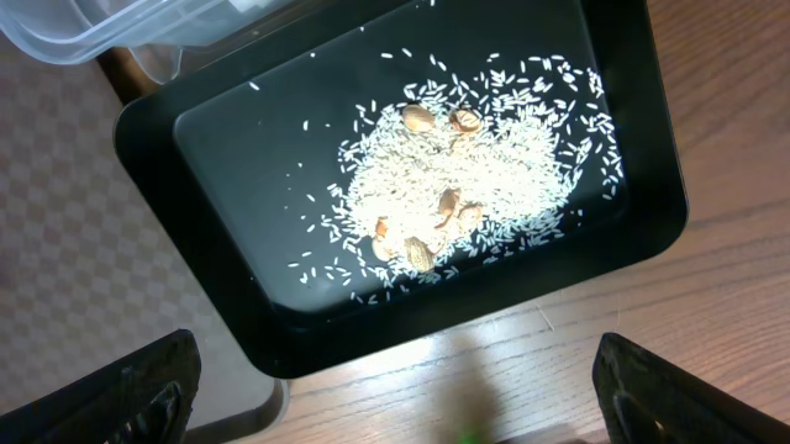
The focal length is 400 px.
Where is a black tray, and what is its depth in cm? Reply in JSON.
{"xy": [212, 141], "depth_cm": 24.6}
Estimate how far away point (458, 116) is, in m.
0.235
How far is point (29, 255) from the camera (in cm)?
27.7
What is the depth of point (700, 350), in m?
0.289
